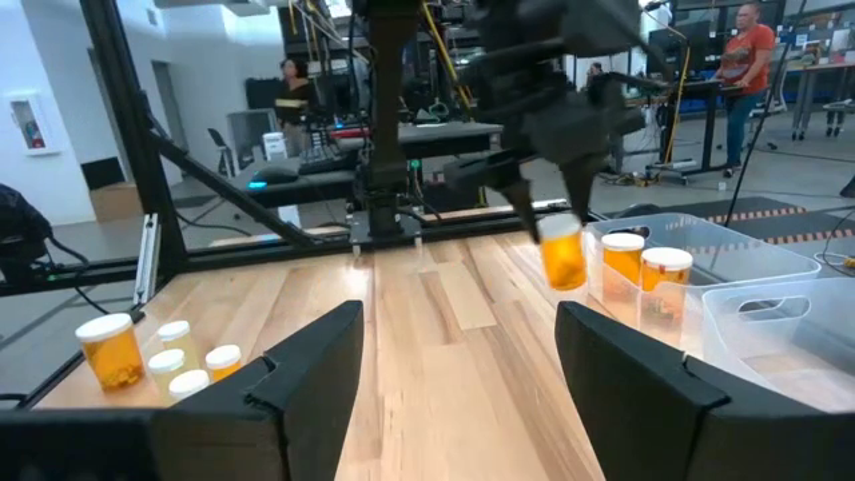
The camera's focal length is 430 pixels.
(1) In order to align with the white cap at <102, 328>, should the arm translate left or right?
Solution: left
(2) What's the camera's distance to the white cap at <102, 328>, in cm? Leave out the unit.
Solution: 40.9
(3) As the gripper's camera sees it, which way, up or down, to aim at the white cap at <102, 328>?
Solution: down
